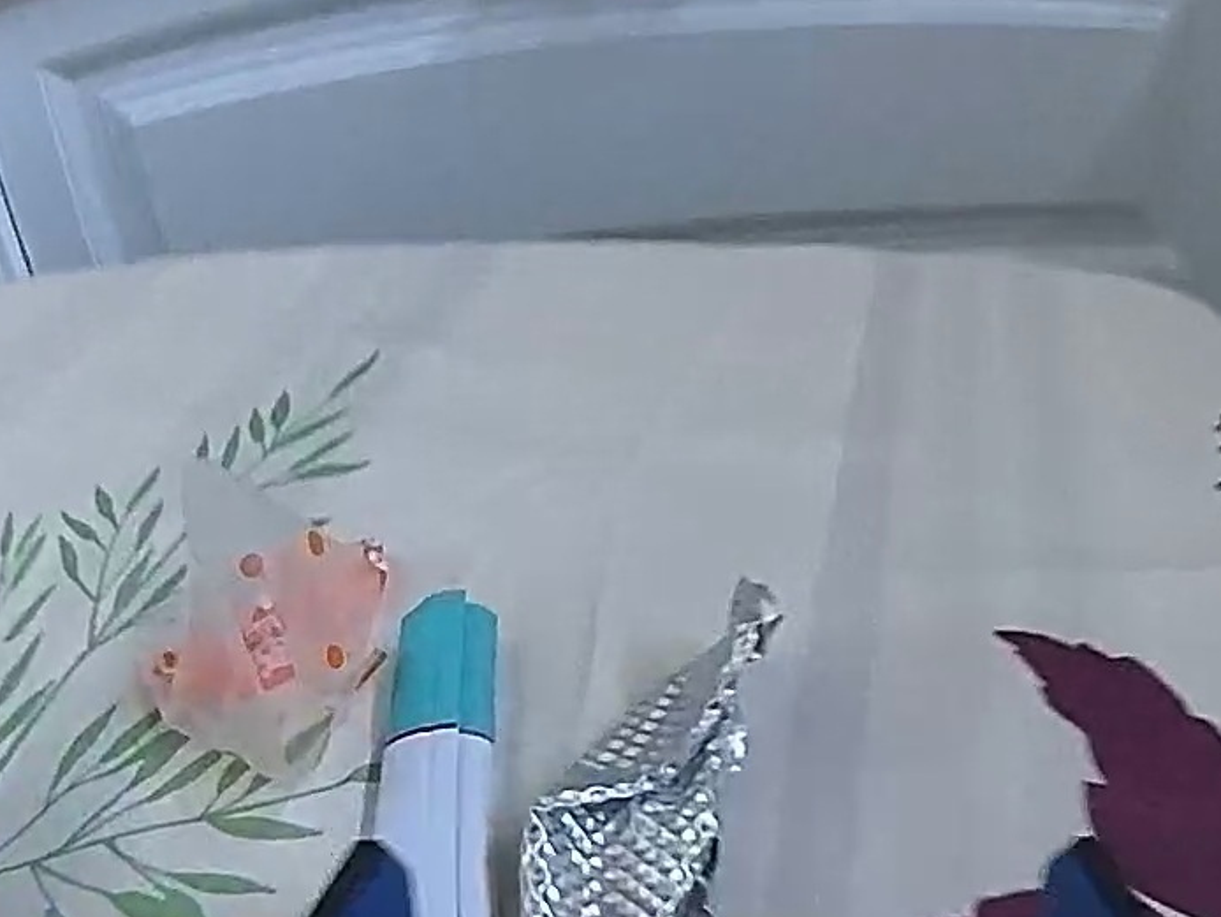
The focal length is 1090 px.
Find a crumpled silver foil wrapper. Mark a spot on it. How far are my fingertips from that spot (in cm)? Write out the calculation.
Where the fingertips would meet: pixel (740, 882), depth ~ 12.9 cm
Crumpled silver foil wrapper: pixel (632, 875), depth ~ 15.0 cm
Ahead = object depth - fingertip depth = 15.0 - 12.9 = 2.1 cm
Right of the fingertips ~ -1.5 cm
Down from the fingertips ~ 0.5 cm
Total distance = sqrt(ahead**2 + right**2 + down**2) = sqrt(2.1**2 + (-1.5)**2 + 0.5**2) = 2.6 cm
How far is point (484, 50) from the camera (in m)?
0.499
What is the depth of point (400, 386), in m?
0.275
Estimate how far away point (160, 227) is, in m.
0.538
